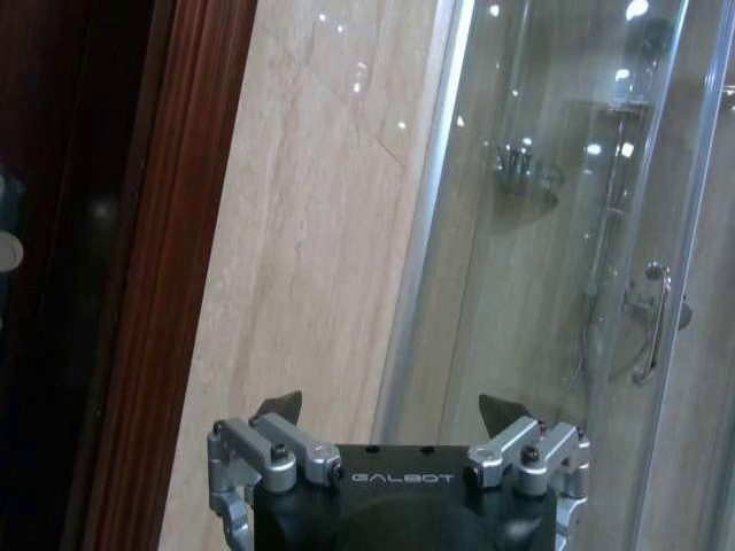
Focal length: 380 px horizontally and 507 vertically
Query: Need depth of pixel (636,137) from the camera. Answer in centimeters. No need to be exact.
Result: Estimated at 64 cm.
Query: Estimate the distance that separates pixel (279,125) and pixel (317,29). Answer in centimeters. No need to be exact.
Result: roughly 10 cm
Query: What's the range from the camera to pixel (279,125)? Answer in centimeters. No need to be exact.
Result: That's 41 cm.
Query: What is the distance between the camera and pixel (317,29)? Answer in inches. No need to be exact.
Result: Its depth is about 17 in.
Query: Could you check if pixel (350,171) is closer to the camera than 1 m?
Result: Yep
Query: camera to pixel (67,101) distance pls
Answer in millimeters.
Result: Its depth is about 307 mm.
